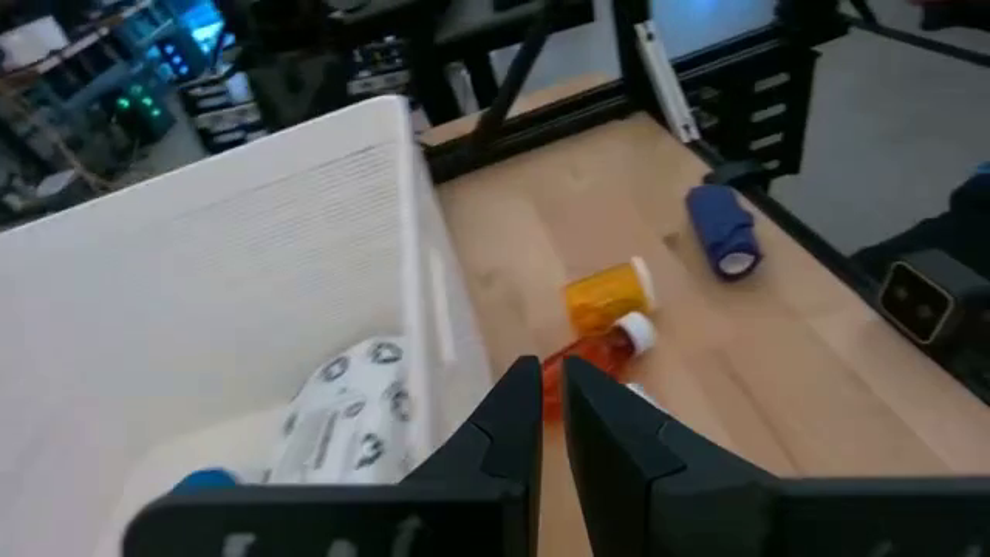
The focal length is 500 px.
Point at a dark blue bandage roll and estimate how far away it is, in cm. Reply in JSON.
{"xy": [723, 222], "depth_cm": 40.1}
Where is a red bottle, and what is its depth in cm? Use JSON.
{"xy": [613, 347], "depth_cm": 36.5}
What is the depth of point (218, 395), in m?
0.42
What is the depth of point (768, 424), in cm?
31.3
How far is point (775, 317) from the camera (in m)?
0.36
